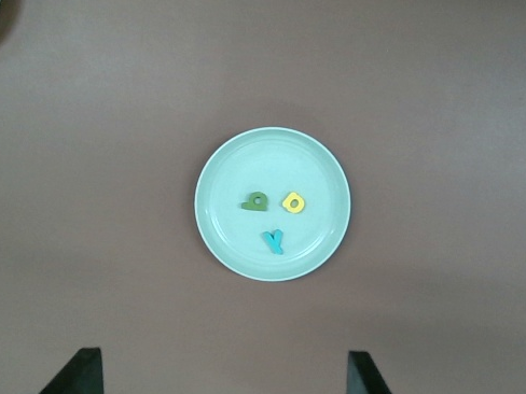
**Question:** Along the approach vector, what's the offset from the TCP to the green plate at (322,163)? Roughly is fine. Reply in plain English.
**Answer:** Along the tool axis, the green plate at (322,163) sits beyond the tool tip by 38 centimeters.

**Question:** I'm trying to aim at the green plate at (322,163) — tell me the sideways and up/down shift. Roughly is fine. Reply in plain English.
**Answer:** To center the green plate at (322,163) on the tool axis, the gripper moves 10 centimeters to the right and 7 centimeters up.

